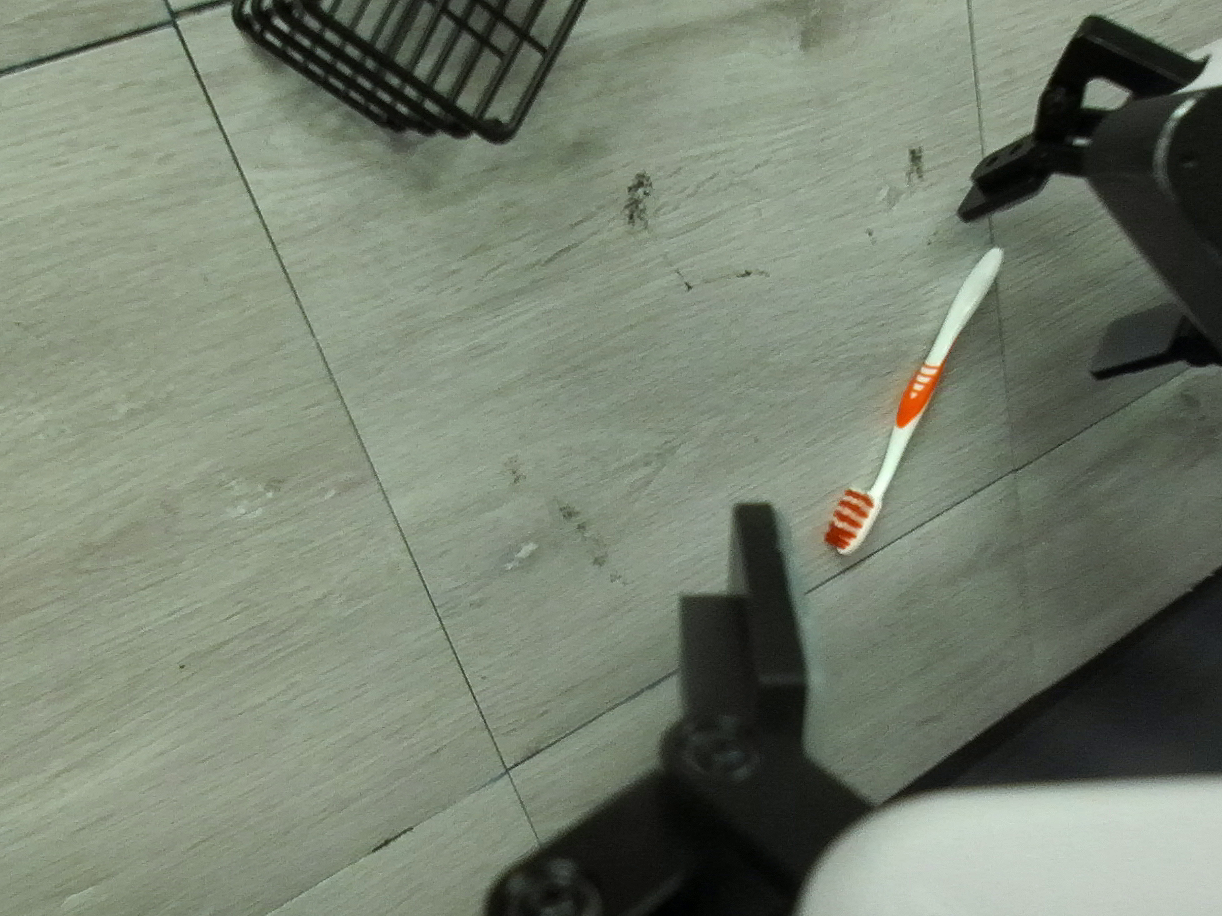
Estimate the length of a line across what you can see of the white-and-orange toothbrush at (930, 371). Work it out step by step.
Real size ≈ 15.9 cm
Opposite edges: (836, 549), (997, 249)
Size in pixels = √((997 - 836)² + (549 - 249)²) = 340 px
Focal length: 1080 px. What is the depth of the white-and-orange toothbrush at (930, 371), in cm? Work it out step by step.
Depth = focal length × real size / size in pixels = 1080 × 15.9 / 340 = 50.5 cm
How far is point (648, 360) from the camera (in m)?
0.43
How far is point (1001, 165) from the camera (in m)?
0.41
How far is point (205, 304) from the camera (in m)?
0.35
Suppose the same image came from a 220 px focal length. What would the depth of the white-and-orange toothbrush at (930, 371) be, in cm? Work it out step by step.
Depth = focal length × real size / size in pixels = 220 × 15.9 / 340 = 10.3 cm
